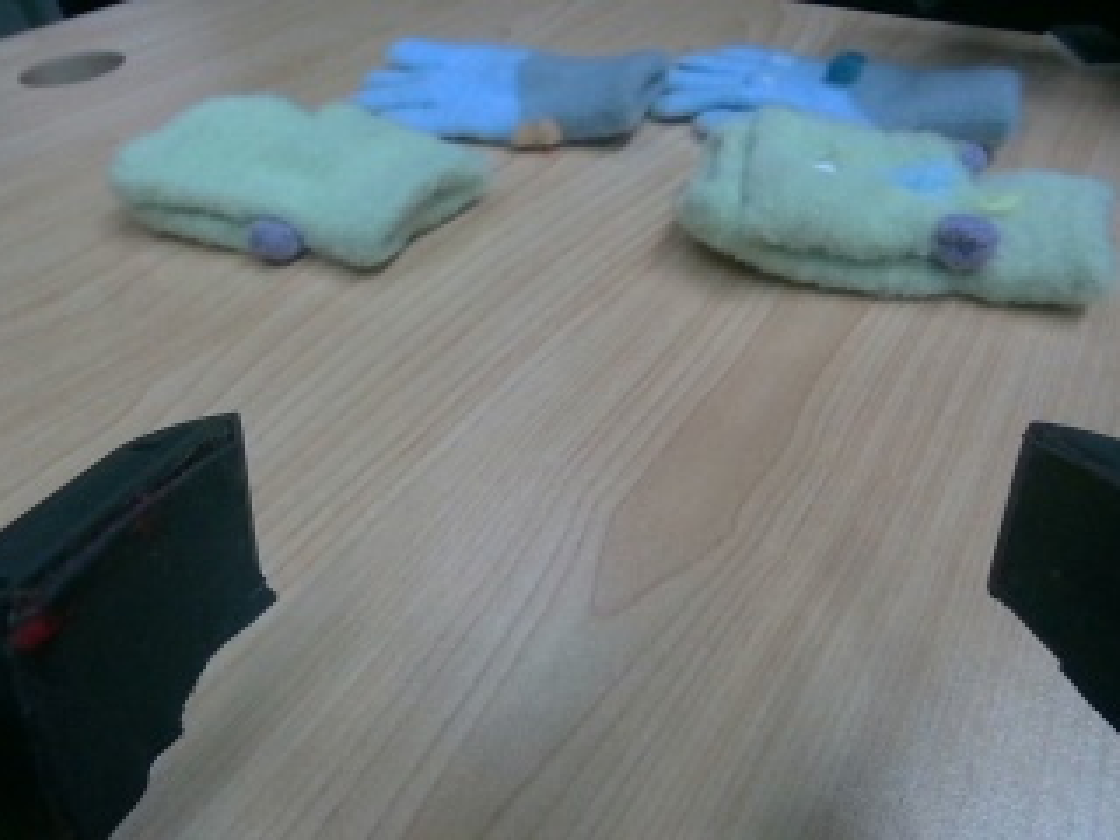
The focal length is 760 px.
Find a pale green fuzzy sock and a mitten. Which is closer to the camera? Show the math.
Pale green fuzzy sock: at (855, 208), depth ~ 20.4 cm
Mitten: at (267, 180), depth ~ 23.8 cm
Compare the depths: 20.4 < 23.8
Closer to the camera: pale green fuzzy sock
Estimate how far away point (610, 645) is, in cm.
13.7
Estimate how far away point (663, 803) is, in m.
0.117
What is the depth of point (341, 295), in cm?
22.2
